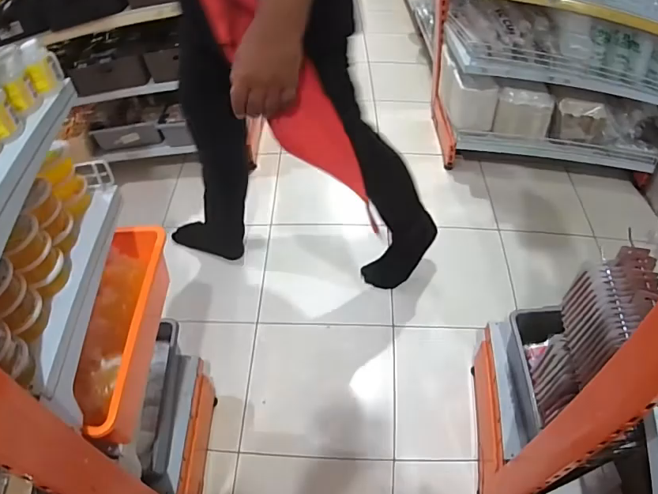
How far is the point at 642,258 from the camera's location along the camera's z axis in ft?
2.345

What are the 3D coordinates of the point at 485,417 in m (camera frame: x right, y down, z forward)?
(0.403, 0.405, 1.113)

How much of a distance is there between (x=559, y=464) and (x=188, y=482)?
31.55 inches

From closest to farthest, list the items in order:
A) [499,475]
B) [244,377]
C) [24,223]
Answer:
[24,223] → [499,475] → [244,377]

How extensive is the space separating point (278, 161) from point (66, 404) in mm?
1457

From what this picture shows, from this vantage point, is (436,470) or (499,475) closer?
(499,475)

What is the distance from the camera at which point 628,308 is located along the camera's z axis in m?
0.656

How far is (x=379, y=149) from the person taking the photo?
46.00 inches

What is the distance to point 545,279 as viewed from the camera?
150.4 centimetres

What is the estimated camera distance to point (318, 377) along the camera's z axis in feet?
4.307

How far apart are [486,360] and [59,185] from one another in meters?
1.024

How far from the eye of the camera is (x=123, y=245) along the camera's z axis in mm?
848

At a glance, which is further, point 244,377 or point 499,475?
point 244,377

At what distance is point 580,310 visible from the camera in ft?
2.360

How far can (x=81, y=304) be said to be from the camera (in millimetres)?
599

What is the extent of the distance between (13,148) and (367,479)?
1.055 meters

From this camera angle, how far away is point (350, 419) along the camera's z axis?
1221 millimetres

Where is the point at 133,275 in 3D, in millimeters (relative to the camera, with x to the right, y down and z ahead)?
(-355, 47, 837)

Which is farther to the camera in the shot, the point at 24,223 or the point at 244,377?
the point at 244,377

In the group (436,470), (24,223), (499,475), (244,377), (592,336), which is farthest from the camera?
(244,377)

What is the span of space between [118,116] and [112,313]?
130.8 cm

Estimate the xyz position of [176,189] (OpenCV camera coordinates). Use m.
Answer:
(-0.600, -0.239, 1.867)

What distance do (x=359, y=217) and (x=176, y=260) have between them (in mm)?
645
